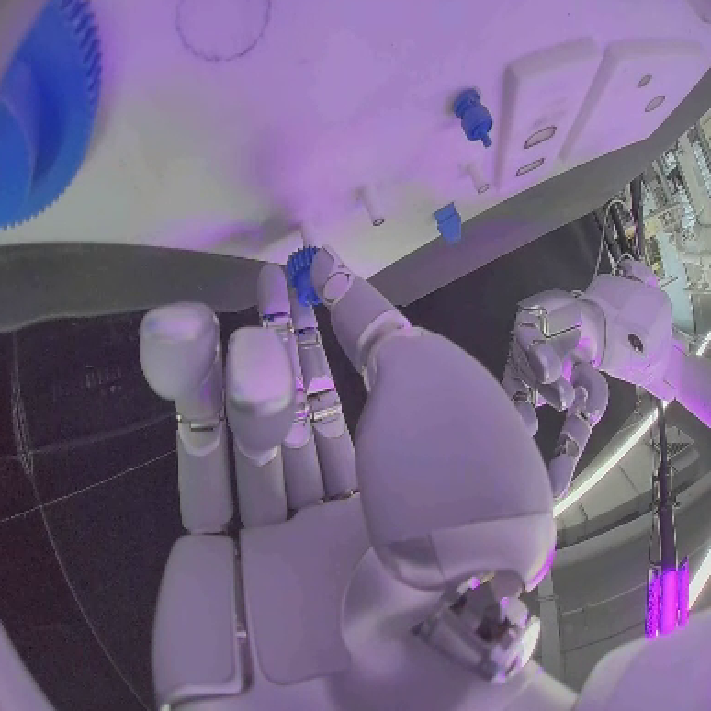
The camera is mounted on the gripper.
viewer distance to point column 432, row 98	81 millimeters
point column 226, row 217 z-depth	105 millimeters
closest between point column 300, row 182 and point column 502, row 215	point column 300, row 182
depth at point column 245, row 230	122 millimeters
farther from viewpoint point column 201, row 191 vs point column 377, row 155	point column 377, row 155
direct distance point column 432, row 98–point column 377, row 155	36 millimeters
